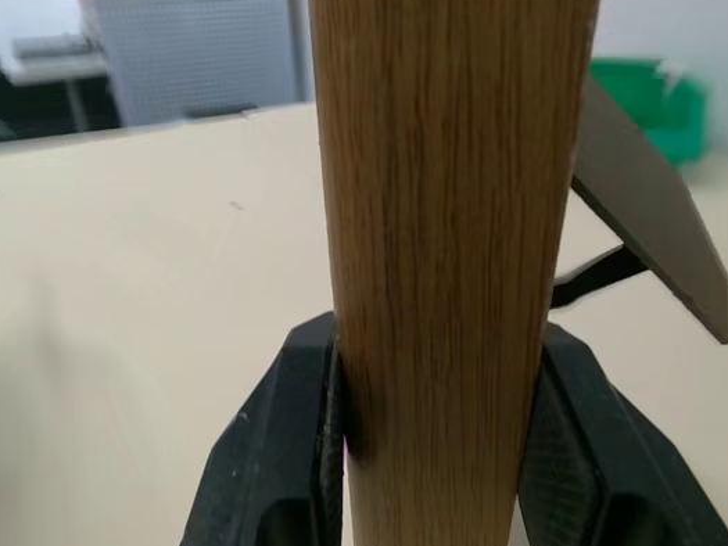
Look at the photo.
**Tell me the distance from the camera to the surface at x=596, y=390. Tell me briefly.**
The surface at x=596, y=390 is at a depth of 6.9 centimetres.

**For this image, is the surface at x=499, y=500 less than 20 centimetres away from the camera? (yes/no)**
Yes.

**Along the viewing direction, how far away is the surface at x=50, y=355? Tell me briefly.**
The depth of the surface at x=50, y=355 is 30.0 centimetres.

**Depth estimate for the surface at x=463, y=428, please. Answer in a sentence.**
The estimated depth of the surface at x=463, y=428 from the camera is 7.5 centimetres.

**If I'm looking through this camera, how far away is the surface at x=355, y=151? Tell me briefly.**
The depth of the surface at x=355, y=151 is 6.1 centimetres.

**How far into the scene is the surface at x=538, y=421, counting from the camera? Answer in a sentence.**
As far as I can tell, the surface at x=538, y=421 is 7.4 centimetres from the camera.

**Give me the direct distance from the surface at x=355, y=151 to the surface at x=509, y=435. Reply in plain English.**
Straight-line distance, the surface at x=355, y=151 to the surface at x=509, y=435: 4.5 centimetres.

